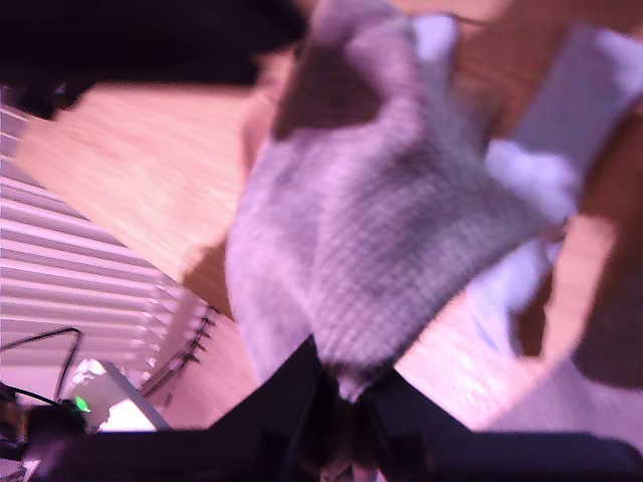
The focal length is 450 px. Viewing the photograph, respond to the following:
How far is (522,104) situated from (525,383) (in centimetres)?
20.5

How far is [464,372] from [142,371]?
1312 mm

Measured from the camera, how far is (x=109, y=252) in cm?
118.4

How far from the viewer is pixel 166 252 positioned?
0.55 meters

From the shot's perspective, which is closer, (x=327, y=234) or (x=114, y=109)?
(x=327, y=234)

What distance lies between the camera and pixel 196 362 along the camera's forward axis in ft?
5.12

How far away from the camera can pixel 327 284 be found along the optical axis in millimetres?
103

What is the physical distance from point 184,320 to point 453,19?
4.392 ft

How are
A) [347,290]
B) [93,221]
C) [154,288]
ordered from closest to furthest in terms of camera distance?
[347,290], [93,221], [154,288]

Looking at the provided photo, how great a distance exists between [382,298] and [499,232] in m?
0.04

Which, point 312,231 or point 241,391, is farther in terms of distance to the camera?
point 241,391

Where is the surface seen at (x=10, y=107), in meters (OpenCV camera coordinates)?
(-0.589, -0.251, 0.843)

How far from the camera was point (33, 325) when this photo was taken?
1072mm

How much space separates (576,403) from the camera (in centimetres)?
27.6

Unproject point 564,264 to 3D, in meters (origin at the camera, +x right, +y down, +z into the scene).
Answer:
(0.159, 0.014, 0.308)

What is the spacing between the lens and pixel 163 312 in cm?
141.0

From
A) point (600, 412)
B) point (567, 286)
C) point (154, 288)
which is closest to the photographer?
point (600, 412)

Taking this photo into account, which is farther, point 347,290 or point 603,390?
point 603,390

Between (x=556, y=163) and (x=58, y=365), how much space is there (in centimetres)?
121.9

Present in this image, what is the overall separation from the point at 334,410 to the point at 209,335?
1.54m

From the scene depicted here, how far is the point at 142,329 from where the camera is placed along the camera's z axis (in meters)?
1.35

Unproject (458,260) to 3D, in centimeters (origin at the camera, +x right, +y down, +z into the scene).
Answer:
(3.1, 0.4, 10.7)

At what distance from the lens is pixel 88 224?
3.658 ft
